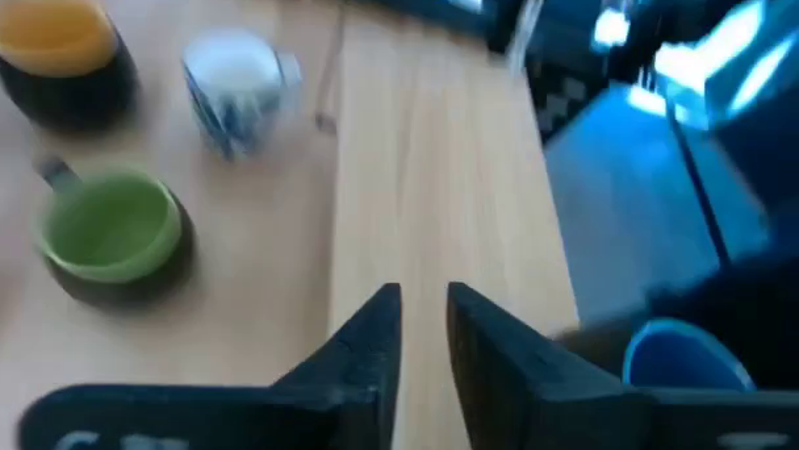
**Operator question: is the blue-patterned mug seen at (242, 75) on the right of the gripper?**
no

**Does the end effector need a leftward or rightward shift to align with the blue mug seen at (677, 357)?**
right

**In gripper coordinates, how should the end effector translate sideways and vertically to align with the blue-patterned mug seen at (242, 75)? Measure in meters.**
left by 0.14 / up by 0.05

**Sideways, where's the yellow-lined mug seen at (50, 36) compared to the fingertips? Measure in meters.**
left by 0.30

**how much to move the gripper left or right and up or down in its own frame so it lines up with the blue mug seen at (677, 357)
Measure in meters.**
right by 0.15 / down by 0.09

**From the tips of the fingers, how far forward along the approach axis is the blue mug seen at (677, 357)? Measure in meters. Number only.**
0.09

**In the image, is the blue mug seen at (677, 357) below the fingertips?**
yes

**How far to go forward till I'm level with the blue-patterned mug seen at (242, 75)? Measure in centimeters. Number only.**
32

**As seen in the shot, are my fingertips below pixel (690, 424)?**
no

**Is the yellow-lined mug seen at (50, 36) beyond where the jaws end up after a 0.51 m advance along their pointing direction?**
no

